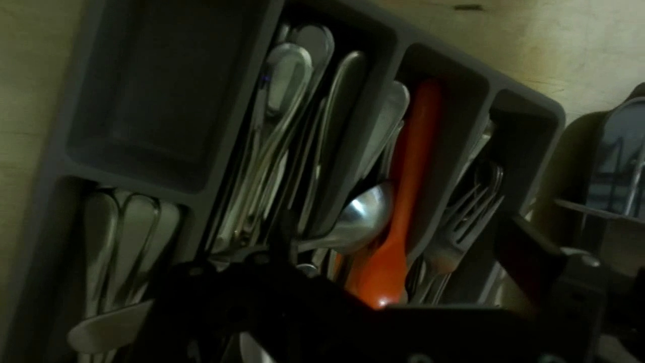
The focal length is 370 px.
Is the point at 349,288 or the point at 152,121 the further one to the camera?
the point at 349,288

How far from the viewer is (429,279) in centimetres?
24.7

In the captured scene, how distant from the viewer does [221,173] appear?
181 millimetres

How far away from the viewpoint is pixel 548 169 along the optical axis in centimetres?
28.4

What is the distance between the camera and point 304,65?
18.7cm

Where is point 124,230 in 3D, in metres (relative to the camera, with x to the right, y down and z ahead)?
(-0.110, 0.026, 0.202)

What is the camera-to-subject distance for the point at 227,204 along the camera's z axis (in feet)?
0.653

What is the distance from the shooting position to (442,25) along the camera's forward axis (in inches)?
9.39

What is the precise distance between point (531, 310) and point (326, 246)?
21.6 cm

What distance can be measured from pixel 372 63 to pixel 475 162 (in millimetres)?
111

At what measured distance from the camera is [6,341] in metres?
0.170

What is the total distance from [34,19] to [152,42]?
2.18 inches

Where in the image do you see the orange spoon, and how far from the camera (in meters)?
(415, 156), 0.227 meters

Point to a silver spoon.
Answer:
(365, 214)

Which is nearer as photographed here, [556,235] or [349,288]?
[349,288]

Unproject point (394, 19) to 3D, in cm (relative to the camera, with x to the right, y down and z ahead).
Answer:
(3.4, -8.1, 18.5)

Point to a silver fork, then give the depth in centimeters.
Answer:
[456, 234], 23.3 centimeters

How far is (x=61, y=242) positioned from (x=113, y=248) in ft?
0.079

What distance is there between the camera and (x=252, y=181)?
0.197m

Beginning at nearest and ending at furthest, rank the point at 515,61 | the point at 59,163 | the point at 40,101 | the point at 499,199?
1. the point at 59,163
2. the point at 40,101
3. the point at 499,199
4. the point at 515,61
